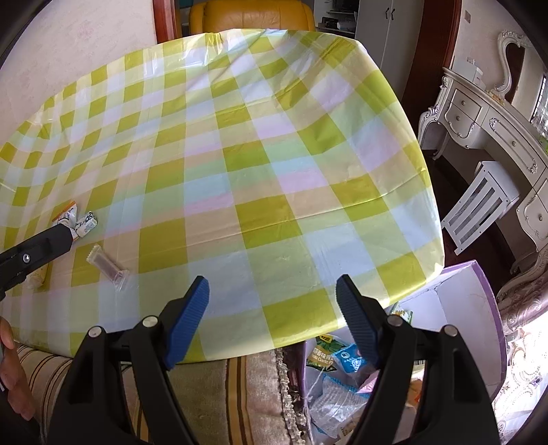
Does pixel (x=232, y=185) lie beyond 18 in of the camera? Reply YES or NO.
NO.

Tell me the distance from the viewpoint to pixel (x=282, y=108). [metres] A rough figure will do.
Close to 0.32 m.

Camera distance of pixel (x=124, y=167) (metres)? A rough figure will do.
Looks like 0.27 m.

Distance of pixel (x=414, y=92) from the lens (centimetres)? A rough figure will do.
I'd estimate 100 cm.

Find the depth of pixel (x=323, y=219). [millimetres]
Pixel (x=323, y=219) sits about 214 mm away.

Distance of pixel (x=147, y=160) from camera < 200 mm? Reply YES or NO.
NO.

